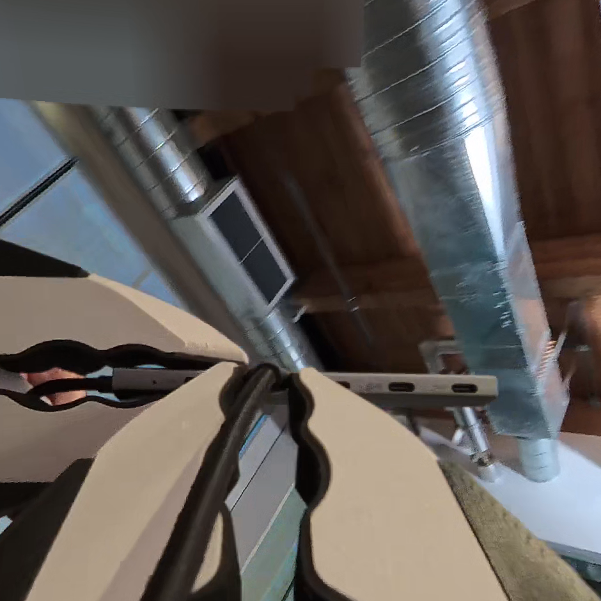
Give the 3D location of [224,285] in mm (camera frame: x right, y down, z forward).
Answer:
(-444, -50, 2996)

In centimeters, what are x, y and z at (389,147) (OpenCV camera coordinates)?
(31.0, -51.8, 202.9)

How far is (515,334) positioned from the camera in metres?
2.317

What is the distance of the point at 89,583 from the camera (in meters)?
0.064

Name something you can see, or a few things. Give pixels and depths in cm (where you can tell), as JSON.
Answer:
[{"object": "hub", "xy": [411, 388], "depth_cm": 15.3}, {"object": "black cable", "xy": [185, 529]}]

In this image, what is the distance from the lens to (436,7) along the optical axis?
1.733 m

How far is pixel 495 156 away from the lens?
6.433ft

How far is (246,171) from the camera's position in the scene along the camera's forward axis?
346.5 cm

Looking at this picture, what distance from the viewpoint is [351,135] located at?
2948 mm

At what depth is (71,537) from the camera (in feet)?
0.234

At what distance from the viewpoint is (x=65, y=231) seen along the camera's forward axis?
3.079m
